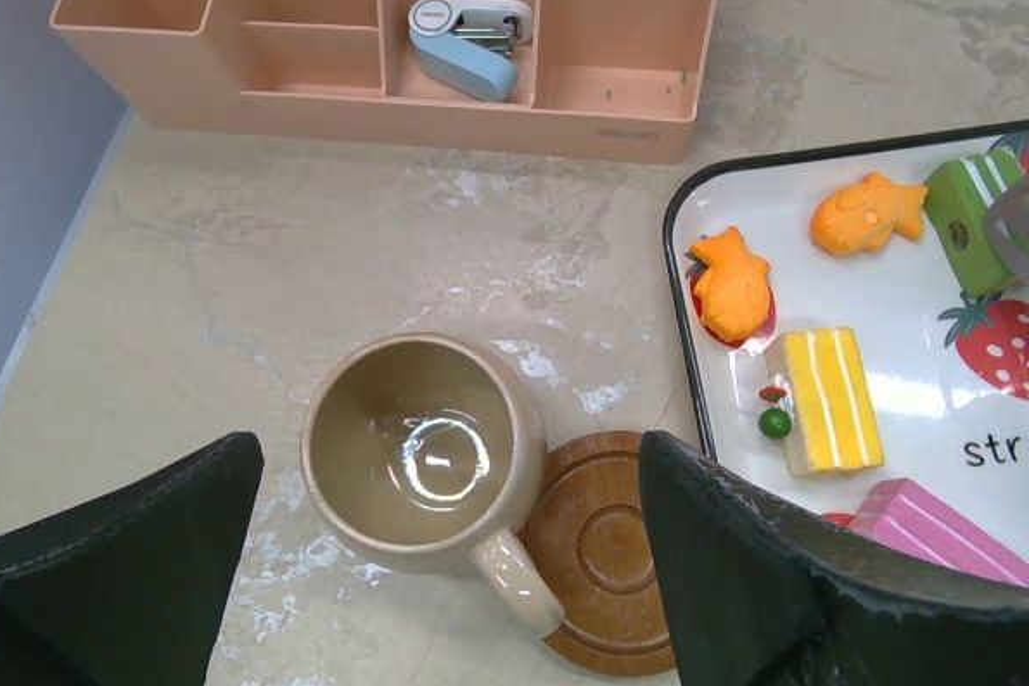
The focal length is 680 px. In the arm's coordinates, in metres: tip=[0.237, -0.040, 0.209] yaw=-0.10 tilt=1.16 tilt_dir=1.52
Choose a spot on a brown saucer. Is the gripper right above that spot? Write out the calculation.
Brown saucer: pixel (585, 539)
Where the gripper would land: (490, 494)
Error right in the image ≈ 0.038 m
Error up in the image ≈ -0.014 m
Image right, in the arm's axes = (cos(yaw), sin(yaw)) = (cos(-0.10), sin(-0.10)) = (0.995, -0.100)
Image up, in the arm's axes = (-sin(yaw), cos(yaw)) = (0.100, 0.995)
Move = error right × image right + error up × image up = 0.038 × (0.995, -0.100) + (-0.014) × (0.100, 0.995) = (0.036, -0.018) m
Goal = tip + move = (0.237, -0.040) + (0.036, -0.018) = (0.273, -0.058) m
Length of the move = √(0.036² + (-0.018)²) = 0.040 m
Lined up (within 0.02 m)? 0.040 ≥ 0.02, so no
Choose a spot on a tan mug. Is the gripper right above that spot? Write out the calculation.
Tan mug: pixel (424, 432)
Where the gripper would land: (490, 494)
Error right in the image ≈ -0.039 m
Error up in the image ≈ 0.037 m
Image right, in the arm's axes = (cos(yaw), sin(yaw)) = (cos(-0.10), sin(-0.10)) = (0.995, -0.100)
Image up, in the arm's axes = (-sin(yaw), cos(yaw)) = (0.100, 0.995)
Move = error right × image right + error up × image up = -0.039 × (0.995, -0.100) + 0.037 × (0.100, 0.995) = (-0.035, 0.041) m
Goal = tip + move = (0.237, -0.040) + (-0.035, 0.041) = (0.202, 0.001) m
Length of the move = √((-0.035)² + 0.041²) = 0.054 m
Lined up (within 0.02 m)? 0.054 ≥ 0.02, so no
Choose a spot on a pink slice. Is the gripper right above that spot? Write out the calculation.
Pink slice: pixel (900, 517)
Where the gripper would land: (490, 494)
Error right in the image ≈ 0.170 m
Error up in the image ≈ -0.008 m
Image right, in the arm's axes = (cos(yaw), sin(yaw)) = (cos(-0.10), sin(-0.10)) = (0.995, -0.100)
Image up, in the arm's axes = (-sin(yaw), cos(yaw)) = (0.100, 0.995)
Move = error right × image right + error up × image up = 0.170 × (0.995, -0.100) + (-0.008) × (0.100, 0.995) = (0.168, -0.025) m
Goal = tip + move = (0.237, -0.040) + (0.168, -0.025) = (0.405, -0.065) m
Length of the move = √(0.168² + (-0.025)²) = 0.170 m
Lined up (within 0.02 m)? 0.170 ≥ 0.02, so no
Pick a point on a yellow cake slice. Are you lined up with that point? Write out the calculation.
Yellow cake slice: pixel (834, 439)
Where the gripper would land: (490, 494)
Error right in the image ≈ 0.148 m
Error up in the image ≈ 0.026 m
Image right, in the arm's axes = (cos(yaw), sin(yaw)) = (cos(-0.10), sin(-0.10)) = (0.995, -0.100)
Image up, in the arm's axes = (-sin(yaw), cos(yaw)) = (0.100, 0.995)
Move = error right × image right + error up × image up = 0.148 × (0.995, -0.100) + 0.026 × (0.100, 0.995) = (0.150, 0.011) m
Goal = tip + move = (0.237, -0.040) + (0.150, 0.011) = (0.387, -0.029) m
Length of the move = √(0.150² + 0.011²) = 0.150 m
Lined up (within 0.02 m)? 0.150 ≥ 0.02, so no
